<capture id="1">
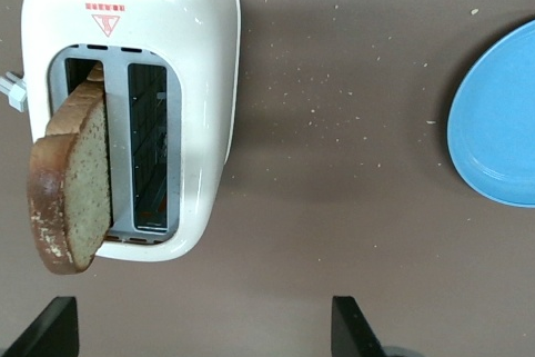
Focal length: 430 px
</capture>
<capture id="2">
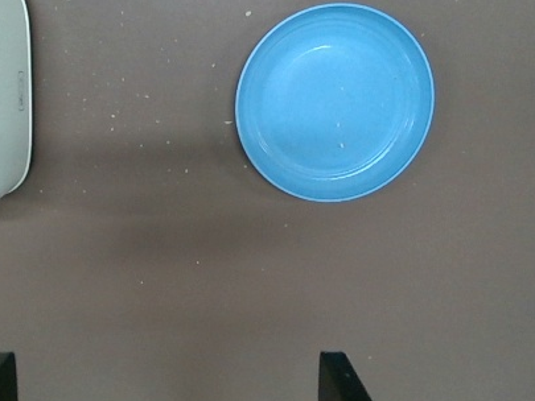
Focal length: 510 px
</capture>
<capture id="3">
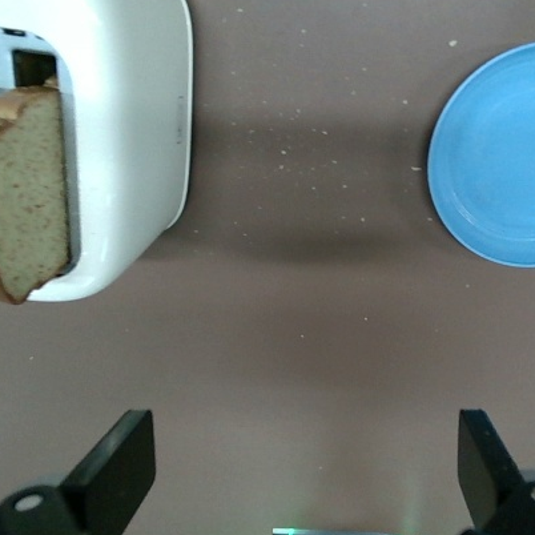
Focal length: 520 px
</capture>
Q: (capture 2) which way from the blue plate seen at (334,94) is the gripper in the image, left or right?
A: left
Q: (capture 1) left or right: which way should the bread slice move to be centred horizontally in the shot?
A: right
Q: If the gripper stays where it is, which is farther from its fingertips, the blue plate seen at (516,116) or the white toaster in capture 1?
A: the blue plate
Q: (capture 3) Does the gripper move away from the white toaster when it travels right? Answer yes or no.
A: yes
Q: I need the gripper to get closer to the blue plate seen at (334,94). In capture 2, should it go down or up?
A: up
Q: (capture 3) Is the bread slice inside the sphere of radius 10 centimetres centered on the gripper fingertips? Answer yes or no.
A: no
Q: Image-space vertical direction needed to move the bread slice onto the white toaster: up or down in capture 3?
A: up
